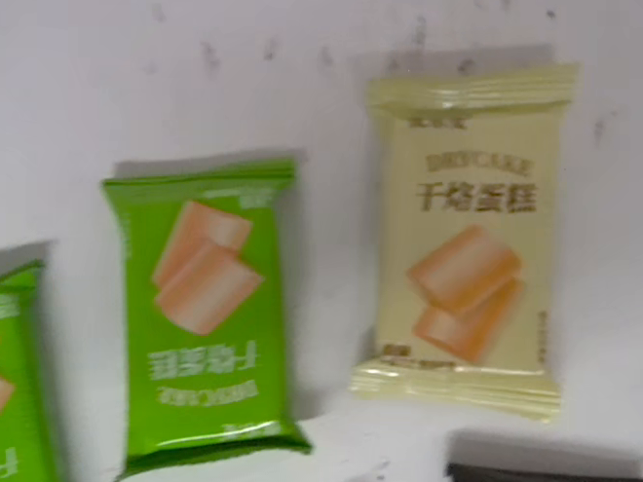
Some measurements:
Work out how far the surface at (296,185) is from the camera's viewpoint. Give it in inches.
Approximately 7.6 in.
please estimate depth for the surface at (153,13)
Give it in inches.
Approximately 8.0 in.
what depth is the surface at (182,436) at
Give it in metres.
Approximately 0.169 m.
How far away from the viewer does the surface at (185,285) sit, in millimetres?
Approximately 174 mm.
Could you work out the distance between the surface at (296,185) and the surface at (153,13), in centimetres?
Approximately 6.4 cm.
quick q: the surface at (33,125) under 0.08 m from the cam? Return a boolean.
False
